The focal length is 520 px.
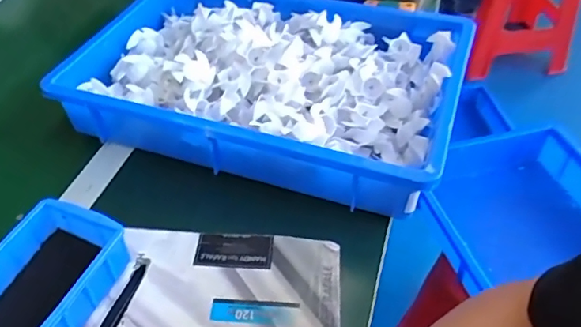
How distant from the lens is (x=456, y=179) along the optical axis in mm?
975

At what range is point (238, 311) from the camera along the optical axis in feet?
1.464

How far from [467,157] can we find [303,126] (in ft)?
1.871

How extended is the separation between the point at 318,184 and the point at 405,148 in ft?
0.328

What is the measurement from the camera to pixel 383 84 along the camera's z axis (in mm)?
586

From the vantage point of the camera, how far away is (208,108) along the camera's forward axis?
21.64 inches

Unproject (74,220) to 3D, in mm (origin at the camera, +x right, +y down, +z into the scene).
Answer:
(-199, 53, 466)

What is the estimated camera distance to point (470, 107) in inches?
71.33

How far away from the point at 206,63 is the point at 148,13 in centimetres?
22.2

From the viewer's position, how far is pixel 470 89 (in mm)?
1822

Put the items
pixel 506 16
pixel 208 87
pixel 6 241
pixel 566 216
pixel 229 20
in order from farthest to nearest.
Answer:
pixel 506 16 → pixel 566 216 → pixel 229 20 → pixel 208 87 → pixel 6 241

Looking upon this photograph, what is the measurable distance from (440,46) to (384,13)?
9.0 centimetres

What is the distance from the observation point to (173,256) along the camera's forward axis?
0.485 m

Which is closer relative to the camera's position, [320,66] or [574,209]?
[320,66]

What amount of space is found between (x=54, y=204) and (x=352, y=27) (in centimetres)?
41.2

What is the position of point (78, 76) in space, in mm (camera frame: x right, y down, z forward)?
(-248, -102, 585)

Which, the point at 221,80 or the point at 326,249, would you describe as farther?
the point at 221,80

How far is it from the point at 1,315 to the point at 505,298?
414 mm

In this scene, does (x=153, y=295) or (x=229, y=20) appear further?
(x=229, y=20)

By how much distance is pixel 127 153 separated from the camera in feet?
1.891

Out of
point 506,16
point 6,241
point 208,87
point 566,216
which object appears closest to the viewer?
point 6,241

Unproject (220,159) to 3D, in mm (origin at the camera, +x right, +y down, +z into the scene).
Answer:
(-73, -4, 538)

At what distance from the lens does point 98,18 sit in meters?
1.502
